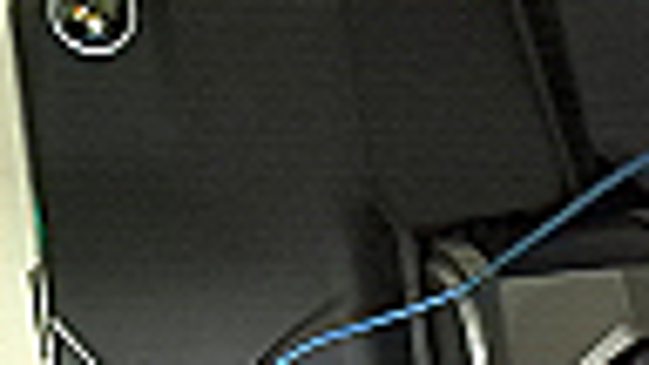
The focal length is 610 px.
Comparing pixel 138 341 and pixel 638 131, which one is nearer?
pixel 138 341

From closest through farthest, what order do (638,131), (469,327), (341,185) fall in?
(469,327) < (341,185) < (638,131)

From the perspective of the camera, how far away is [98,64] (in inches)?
16.00

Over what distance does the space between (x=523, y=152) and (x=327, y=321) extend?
0.747 feet

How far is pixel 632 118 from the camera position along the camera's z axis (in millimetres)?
508

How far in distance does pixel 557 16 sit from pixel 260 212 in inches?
11.79

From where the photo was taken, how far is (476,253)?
0.37 meters

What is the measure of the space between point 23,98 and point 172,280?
14.8 centimetres

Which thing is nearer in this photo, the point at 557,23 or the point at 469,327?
the point at 469,327

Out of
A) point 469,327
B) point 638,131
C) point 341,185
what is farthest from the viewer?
point 638,131

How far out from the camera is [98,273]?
0.38 m

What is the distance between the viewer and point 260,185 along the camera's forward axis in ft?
1.36

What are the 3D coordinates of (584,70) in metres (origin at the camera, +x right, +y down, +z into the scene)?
(0.211, -0.090, 0.504)

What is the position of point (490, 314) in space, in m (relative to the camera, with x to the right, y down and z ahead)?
(0.093, 0.074, 0.339)

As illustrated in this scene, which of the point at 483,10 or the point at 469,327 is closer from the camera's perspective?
the point at 469,327

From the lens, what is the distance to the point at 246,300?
39.3cm

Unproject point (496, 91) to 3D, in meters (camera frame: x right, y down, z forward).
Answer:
(0.144, -0.076, 0.518)

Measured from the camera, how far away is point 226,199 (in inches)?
16.08

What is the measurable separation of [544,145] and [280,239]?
0.813 feet

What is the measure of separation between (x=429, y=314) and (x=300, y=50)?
0.670ft

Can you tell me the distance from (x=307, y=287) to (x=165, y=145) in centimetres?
13.2

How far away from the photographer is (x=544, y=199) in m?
0.50

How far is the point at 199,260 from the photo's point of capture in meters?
0.40
